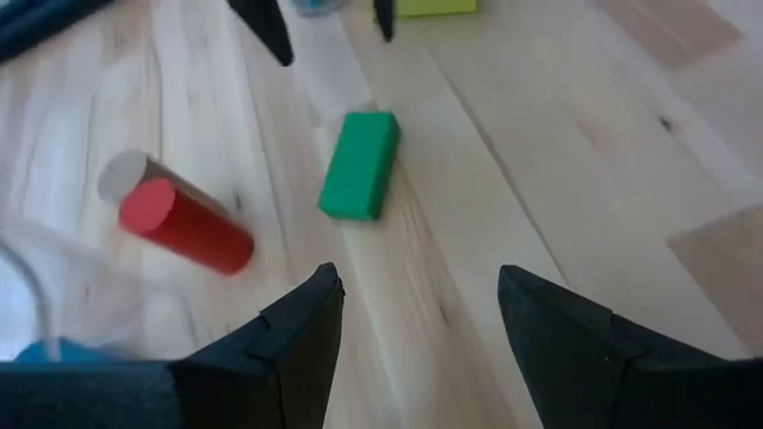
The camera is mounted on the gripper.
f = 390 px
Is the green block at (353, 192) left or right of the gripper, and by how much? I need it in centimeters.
Approximately 2.7 centimeters to the left.

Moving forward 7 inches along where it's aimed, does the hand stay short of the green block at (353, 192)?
No.

